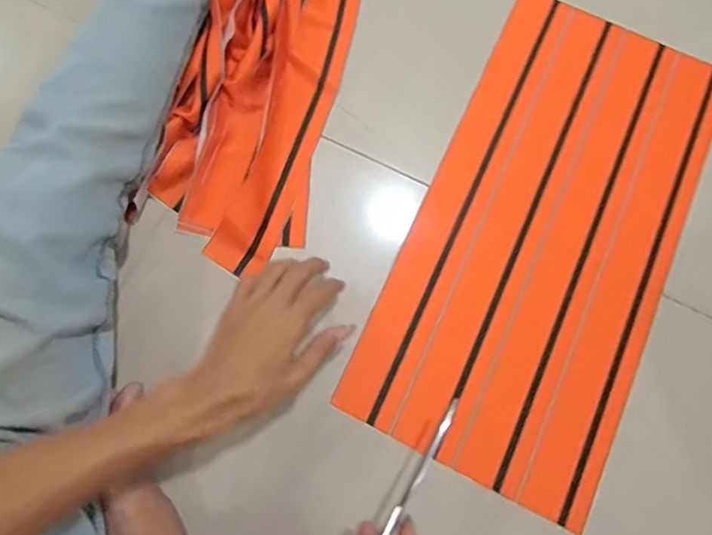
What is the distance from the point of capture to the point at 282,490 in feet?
1.765

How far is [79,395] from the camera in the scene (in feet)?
1.493

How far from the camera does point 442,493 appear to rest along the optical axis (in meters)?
0.575

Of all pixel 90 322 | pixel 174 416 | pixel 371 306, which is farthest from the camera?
pixel 371 306

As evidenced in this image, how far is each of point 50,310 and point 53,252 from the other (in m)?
0.045

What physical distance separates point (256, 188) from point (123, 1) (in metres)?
0.220

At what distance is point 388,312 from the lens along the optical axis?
57.0 centimetres

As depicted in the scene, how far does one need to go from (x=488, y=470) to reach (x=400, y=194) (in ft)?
0.865

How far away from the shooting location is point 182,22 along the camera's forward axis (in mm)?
552

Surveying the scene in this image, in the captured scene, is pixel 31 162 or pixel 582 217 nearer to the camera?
pixel 31 162

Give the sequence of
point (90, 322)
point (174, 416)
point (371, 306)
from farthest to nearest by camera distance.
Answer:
point (371, 306), point (90, 322), point (174, 416)

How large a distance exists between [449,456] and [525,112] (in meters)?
0.345

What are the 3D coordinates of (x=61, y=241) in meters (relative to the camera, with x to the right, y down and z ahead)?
(-0.232, -0.021, 0.449)

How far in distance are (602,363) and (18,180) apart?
532 millimetres

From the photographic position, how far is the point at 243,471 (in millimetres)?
534

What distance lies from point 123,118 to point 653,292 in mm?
522

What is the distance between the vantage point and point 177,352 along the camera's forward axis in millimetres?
576

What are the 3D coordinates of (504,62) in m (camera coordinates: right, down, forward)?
(0.159, -0.220, 0.612)

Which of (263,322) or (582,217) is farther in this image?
(582,217)

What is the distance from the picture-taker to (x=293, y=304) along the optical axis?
474 millimetres

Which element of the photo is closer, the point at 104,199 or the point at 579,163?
the point at 104,199

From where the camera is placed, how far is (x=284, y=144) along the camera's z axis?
1.901 ft

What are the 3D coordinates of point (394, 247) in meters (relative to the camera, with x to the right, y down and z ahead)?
(0.036, -0.022, 0.578)
